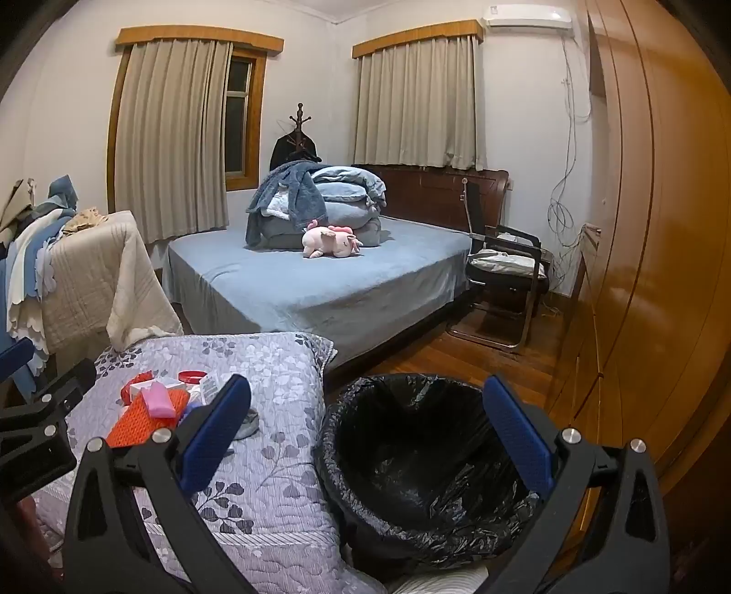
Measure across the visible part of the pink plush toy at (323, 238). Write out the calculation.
Physical span ≈ 28.0 cm
Edge pixels: (302, 239), (355, 237)
Span in pixels = √((355 − 302)² + (239 − 237)²) = 53 px
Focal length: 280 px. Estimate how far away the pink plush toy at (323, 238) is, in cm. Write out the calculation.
Depth = focal length × physical span / span in pixels = 280 × 28.0 / 53 = 147.9 cm
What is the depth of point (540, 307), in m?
2.043
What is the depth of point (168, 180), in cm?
189.9
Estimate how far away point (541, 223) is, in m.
1.929
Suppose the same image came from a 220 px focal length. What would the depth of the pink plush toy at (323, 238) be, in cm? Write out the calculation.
Depth = focal length × physical span / span in pixels = 220 × 28.0 / 53 = 116.2 cm
